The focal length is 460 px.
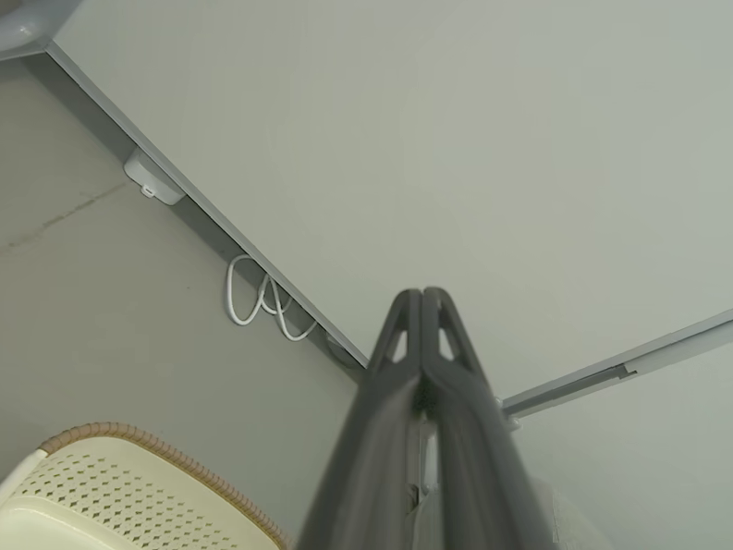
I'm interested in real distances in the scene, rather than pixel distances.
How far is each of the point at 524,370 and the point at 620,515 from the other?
59.2 centimetres

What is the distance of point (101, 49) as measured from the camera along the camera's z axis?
0.66 meters

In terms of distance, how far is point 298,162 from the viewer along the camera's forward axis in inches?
27.52

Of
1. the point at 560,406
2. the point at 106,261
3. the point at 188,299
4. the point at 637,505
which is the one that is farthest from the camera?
the point at 637,505

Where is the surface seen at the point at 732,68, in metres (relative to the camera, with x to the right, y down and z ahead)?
(0.472, -0.269, 0.512)

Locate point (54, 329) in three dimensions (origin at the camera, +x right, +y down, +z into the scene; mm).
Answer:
(-359, 63, 575)

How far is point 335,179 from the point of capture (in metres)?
0.70

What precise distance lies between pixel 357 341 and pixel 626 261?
504 millimetres

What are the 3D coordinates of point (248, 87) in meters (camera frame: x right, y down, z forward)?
(-0.160, -0.260, 0.650)

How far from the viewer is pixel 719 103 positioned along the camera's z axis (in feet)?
1.76

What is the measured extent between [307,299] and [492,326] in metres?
0.34

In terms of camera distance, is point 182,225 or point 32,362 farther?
point 182,225

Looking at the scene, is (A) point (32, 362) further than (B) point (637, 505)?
No

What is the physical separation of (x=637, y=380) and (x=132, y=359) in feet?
2.82

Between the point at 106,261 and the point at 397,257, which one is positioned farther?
the point at 397,257

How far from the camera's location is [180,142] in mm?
715

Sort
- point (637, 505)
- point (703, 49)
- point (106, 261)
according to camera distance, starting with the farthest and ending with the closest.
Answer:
point (637, 505) → point (106, 261) → point (703, 49)

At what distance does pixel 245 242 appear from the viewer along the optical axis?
0.80 metres

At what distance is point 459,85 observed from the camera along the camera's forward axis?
595 millimetres

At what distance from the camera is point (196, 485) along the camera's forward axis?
0.46 m

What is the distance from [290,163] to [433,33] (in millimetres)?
276

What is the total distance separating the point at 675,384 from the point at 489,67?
707mm

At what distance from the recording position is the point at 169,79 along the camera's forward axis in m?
0.66
